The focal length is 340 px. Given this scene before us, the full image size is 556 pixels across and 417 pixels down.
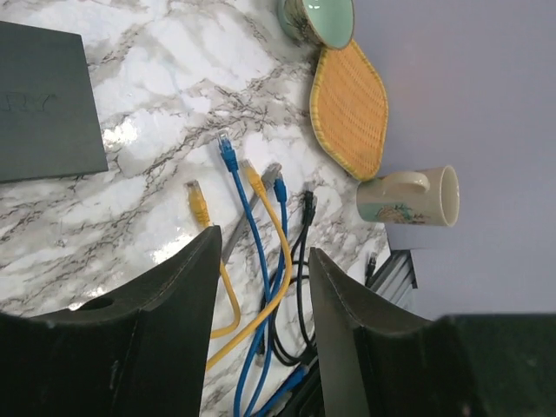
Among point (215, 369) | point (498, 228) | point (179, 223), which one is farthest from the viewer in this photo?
point (498, 228)

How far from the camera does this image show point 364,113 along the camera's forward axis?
1.803 feet

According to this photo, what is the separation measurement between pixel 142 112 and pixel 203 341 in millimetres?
256

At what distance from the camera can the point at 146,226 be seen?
0.303 m

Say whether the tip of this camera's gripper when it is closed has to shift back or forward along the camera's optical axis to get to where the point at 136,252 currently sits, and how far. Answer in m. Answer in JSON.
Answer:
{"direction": "forward", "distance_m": 0.146}

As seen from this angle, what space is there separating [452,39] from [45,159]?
0.553 m

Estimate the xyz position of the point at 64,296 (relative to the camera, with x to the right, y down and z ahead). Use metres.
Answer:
(-0.163, 0.063, 0.254)

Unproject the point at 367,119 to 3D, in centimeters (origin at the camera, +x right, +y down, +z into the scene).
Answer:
(14.2, -15.2, 55.4)

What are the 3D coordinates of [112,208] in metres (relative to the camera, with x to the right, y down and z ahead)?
(-0.139, -0.004, 0.281)

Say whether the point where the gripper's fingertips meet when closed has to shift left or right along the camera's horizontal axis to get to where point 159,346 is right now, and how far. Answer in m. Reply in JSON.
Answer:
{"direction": "left", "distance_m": 0.017}

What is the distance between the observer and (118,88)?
0.938 feet

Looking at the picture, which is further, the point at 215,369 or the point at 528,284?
the point at 528,284

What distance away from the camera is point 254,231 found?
15.06 inches

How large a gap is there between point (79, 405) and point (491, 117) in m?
0.617

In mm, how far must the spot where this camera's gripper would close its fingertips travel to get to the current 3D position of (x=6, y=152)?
184

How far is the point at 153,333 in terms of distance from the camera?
0.064 meters

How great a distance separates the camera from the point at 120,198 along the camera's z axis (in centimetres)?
28.6

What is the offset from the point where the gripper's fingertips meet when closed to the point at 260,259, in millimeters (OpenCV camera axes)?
(-17, 35, 241)

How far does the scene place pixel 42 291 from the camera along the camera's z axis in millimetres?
243

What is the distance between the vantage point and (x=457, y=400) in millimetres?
31

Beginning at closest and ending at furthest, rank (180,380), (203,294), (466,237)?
(180,380) < (203,294) < (466,237)

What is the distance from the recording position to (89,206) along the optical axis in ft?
0.880

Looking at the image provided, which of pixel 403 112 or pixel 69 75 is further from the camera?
pixel 403 112

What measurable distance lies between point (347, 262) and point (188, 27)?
15.34 inches

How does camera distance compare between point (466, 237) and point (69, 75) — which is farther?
point (466, 237)

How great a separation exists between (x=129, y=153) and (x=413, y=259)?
61.1 centimetres

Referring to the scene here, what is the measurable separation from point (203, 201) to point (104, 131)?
10.6 centimetres
